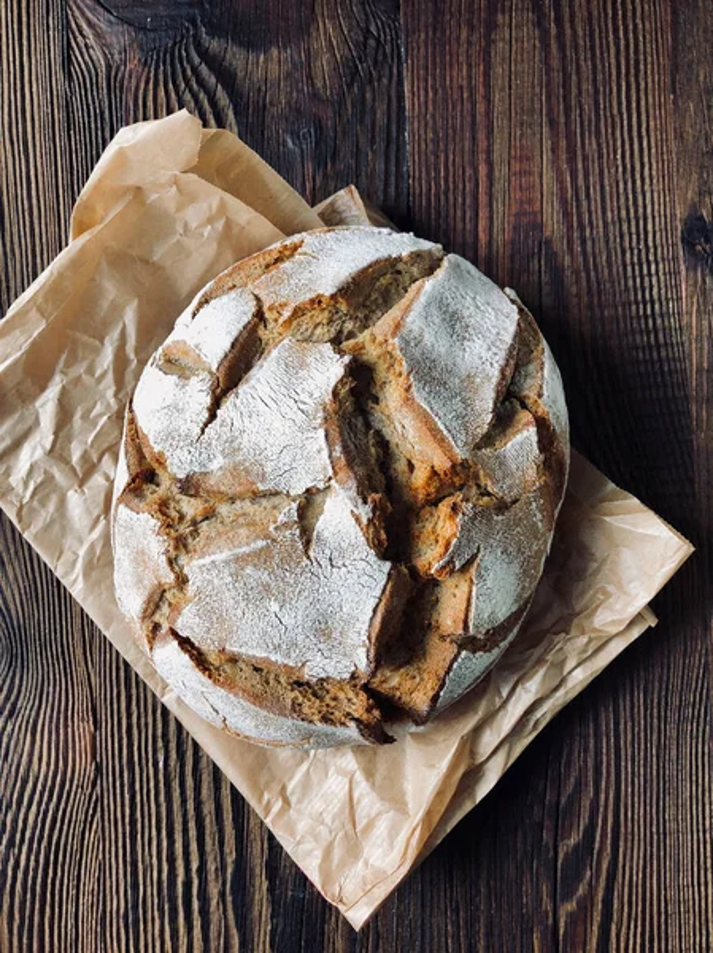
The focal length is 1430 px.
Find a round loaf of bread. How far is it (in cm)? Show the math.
Pixel: (340, 490)
Edges: (250, 737), (421, 242)
Apparent size = √((421 - 250)² + (737 - 242)²) = 524 px
Actual size ≈ 24.5 cm
Depth = focal length · actual size / apparent size = 1430 · 24.5 / 524 = 66.9 cm
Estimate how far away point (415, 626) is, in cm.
67.5
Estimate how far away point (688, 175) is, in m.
0.78
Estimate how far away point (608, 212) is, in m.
0.78
